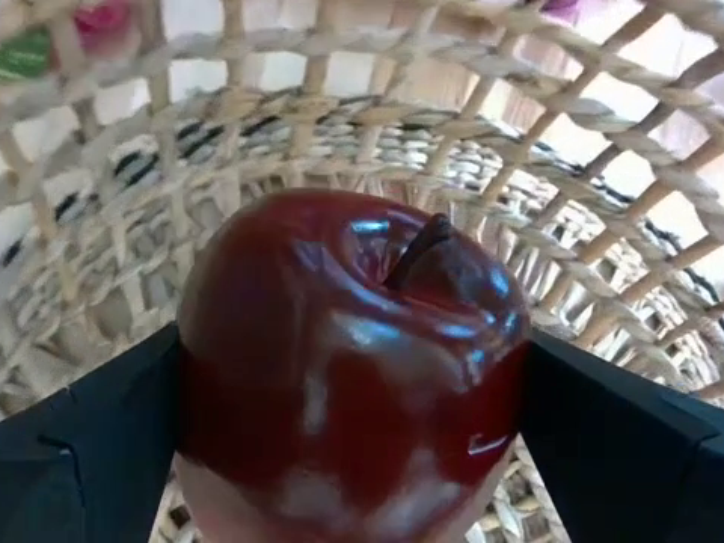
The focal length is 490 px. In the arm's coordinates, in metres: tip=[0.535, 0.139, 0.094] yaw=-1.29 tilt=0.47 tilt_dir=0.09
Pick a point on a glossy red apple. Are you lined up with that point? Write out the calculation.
Glossy red apple: at (353, 362)
Where the gripper would land: (360, 355)
Gap right in the image ≈ -0.007 m
Gap up in the image ≈ 0.001 m
Image right, in the arm's axes = (cos(yaw), sin(yaw)) = (cos(-1.29), sin(-1.29)) = (0.277, -0.961)
Image up, in the arm's axes = (-sin(yaw), cos(yaw)) = (0.961, 0.277)
Move = gap right × image right + gap up × image up = -0.007 × (0.277, -0.961) + 0.001 × (0.961, 0.277) = (-0.001, 0.007) m
Target = tip + move = (0.535, 0.139) + (-0.001, 0.007) = (0.534, 0.146) m
Distance to move = √((-0.001)² + 0.007²) = 0.007 m
Lined up (within 0.02 m)? 0.007 < 0.02, so yes
